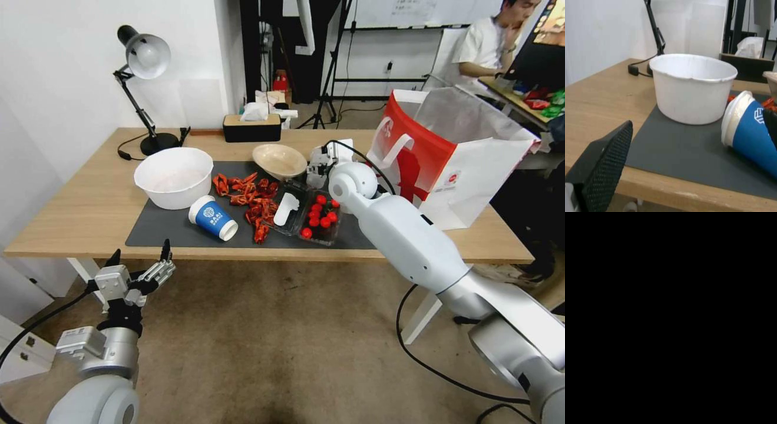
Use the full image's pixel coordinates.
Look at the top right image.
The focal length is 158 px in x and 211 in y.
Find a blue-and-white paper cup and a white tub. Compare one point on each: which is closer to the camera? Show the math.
Blue-and-white paper cup: pixel (751, 137), depth: about 24.4 cm
White tub: pixel (691, 85), depth: about 32.0 cm
Comparison: 24.4 < 32.0
Answer: blue-and-white paper cup
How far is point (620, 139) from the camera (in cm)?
9.5
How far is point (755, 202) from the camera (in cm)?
22.0
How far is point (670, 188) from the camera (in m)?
0.229
